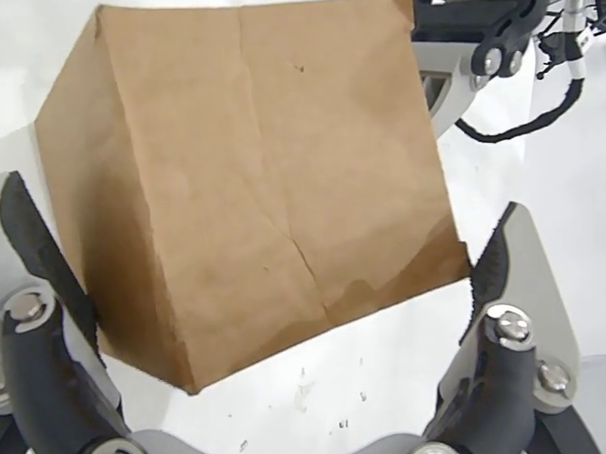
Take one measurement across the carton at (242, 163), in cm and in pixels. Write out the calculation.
Physical size: about 7.6 cm
Opposite edges: (207, 9), (286, 348)
Size in the image = sqrt((286 - 207)^2 + (348 - 9)^2) = 348 px
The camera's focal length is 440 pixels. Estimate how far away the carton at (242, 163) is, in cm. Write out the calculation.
Distance = focal length * physical size / size in the image = 440 * 7.6 / 348 = 9.6 cm
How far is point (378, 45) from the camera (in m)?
0.114
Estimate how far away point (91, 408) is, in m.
0.066
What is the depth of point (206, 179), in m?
0.091
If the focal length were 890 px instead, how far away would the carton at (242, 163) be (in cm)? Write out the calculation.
Distance = focal length * physical size / size in the image = 890 * 7.6 / 348 = 19.4 cm
